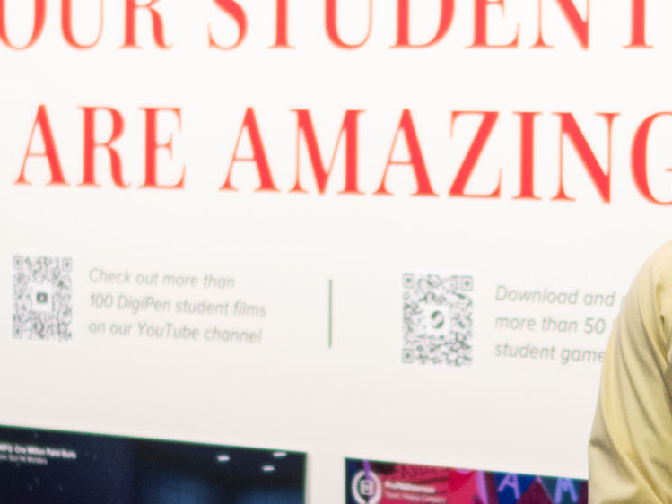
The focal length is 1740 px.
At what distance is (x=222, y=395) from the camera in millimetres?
3189

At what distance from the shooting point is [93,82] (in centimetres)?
327

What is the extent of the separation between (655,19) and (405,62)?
0.44 metres

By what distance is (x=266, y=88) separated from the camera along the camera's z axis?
314 cm

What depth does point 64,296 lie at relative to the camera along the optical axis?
3.31 meters

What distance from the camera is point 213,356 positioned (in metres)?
3.19

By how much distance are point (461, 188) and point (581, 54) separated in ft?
1.01

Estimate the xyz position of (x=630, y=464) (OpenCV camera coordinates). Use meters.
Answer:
(0.35, 0.25, 2.03)

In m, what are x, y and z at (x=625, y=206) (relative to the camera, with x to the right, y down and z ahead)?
(0.48, -0.08, 2.88)

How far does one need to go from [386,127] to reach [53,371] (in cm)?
81

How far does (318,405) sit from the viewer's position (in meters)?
3.11

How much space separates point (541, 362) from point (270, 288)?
0.52 meters

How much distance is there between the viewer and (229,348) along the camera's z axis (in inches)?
125

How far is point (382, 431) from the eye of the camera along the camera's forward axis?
10.0 ft

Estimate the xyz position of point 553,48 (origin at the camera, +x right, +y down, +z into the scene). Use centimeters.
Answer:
(37, -34, 293)

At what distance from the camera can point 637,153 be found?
9.44ft

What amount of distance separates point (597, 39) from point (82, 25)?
3.23 ft

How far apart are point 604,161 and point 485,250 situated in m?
0.25
